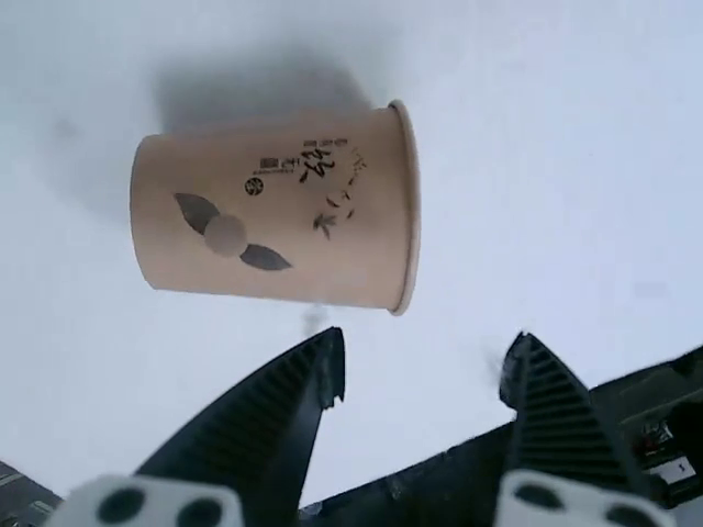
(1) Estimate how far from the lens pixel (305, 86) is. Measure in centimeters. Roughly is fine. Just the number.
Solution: 20
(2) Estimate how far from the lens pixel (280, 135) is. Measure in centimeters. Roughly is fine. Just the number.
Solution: 16
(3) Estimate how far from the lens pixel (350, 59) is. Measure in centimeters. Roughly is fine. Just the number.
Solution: 19
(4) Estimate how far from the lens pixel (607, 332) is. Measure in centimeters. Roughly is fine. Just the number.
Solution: 34
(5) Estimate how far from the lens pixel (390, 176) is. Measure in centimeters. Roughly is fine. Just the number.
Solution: 15
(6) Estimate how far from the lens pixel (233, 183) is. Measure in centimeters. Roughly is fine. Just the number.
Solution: 15
